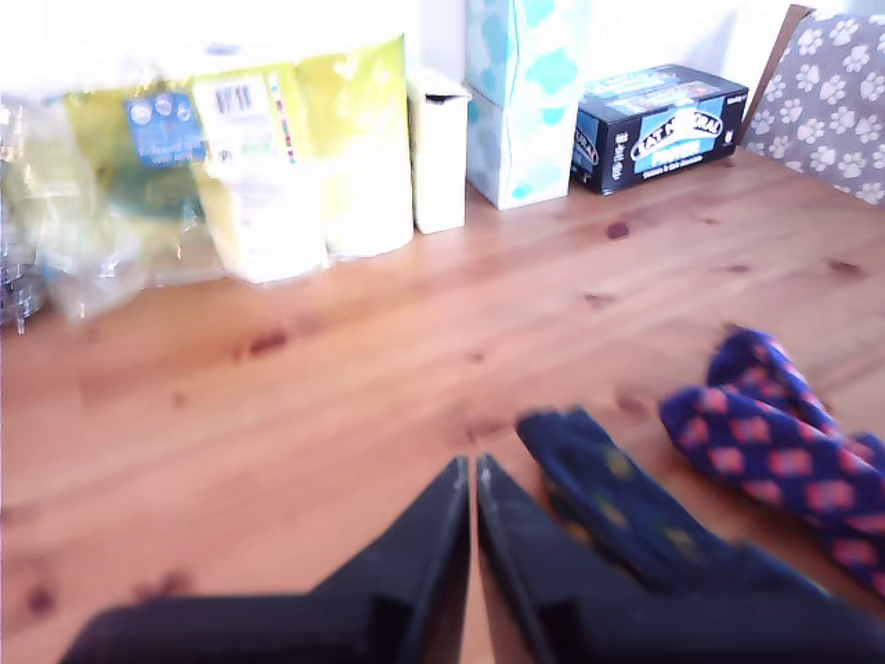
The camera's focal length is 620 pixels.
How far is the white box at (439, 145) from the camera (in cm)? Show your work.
Real size ≈ 16.7 cm
Endpoints: (439, 74), (439, 230)
Size in the image = 230 - 74 = 156 px
Depth = focal length × real size / size in the image = 620 × 16.7 / 156 = 66.4 cm
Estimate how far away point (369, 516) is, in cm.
42.5
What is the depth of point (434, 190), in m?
0.696
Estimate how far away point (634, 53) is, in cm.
86.9
